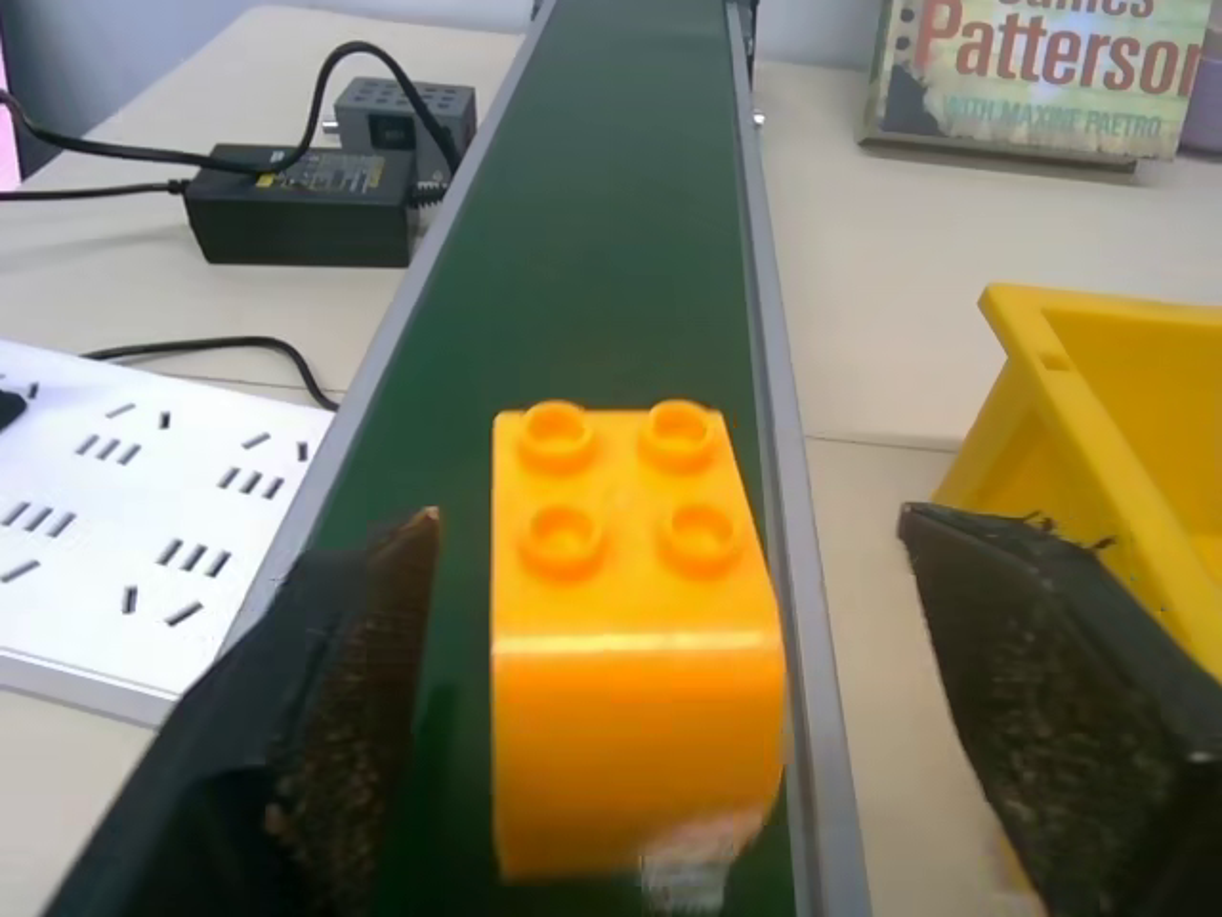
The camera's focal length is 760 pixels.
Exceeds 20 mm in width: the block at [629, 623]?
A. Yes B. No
A.
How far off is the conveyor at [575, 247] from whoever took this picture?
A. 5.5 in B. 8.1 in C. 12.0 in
B.
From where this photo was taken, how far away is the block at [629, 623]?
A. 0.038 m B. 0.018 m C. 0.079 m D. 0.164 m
C.
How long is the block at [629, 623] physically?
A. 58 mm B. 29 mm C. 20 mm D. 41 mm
A.
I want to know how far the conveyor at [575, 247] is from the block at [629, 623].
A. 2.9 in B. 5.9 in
B.
